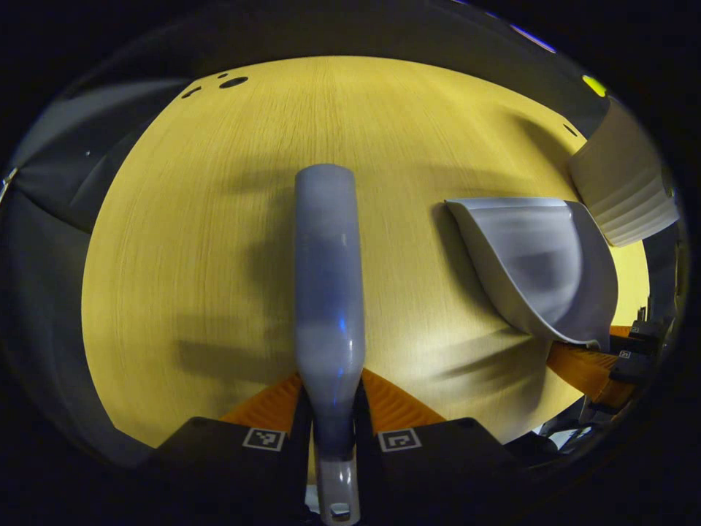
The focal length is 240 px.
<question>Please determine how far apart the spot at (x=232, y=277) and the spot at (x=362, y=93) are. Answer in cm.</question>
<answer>They're about 29.1cm apart.</answer>
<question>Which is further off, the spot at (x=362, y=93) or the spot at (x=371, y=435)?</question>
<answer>The spot at (x=362, y=93) is deeper.</answer>
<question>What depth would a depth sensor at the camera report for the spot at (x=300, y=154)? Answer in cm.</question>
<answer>Somewhere near 19.1cm.</answer>
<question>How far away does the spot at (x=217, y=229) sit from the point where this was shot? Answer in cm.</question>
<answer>The camera is 16.9cm from the spot at (x=217, y=229).</answer>
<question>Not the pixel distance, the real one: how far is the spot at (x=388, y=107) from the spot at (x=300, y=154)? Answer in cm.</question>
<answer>Just about 13.6cm.</answer>
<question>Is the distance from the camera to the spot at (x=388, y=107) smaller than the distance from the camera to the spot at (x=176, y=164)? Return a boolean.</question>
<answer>false</answer>
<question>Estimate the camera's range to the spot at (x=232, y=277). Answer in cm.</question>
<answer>I'd say 16.0cm.</answer>
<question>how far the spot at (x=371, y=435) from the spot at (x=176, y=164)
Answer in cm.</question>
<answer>Approximately 30.8cm.</answer>
